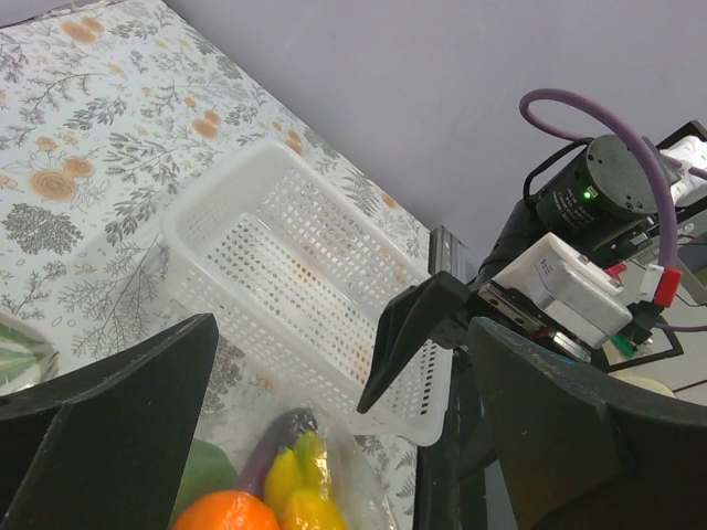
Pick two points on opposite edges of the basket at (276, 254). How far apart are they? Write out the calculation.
Real span ≈ 35.3 cm
Opposite edges: (188, 185), (445, 409)
Span in pixels = √((445 − 188)² + (409 − 185)²) = 341 px
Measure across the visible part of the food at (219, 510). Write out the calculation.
Real span ≈ 5.4 cm
Opposite edges: (186, 510), (271, 510)
Span in pixels = 271 − 186 = 85 px
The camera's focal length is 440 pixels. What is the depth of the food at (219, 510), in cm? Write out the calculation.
Depth = focal length × real span / span in pixels = 440 × 5.4 / 85 = 28.0 cm
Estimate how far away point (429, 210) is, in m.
0.99
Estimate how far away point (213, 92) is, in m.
0.72
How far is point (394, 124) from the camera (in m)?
0.89
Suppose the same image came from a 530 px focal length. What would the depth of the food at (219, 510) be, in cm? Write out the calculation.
Depth = focal length × real span / span in pixels = 530 × 5.4 / 85 = 33.7 cm
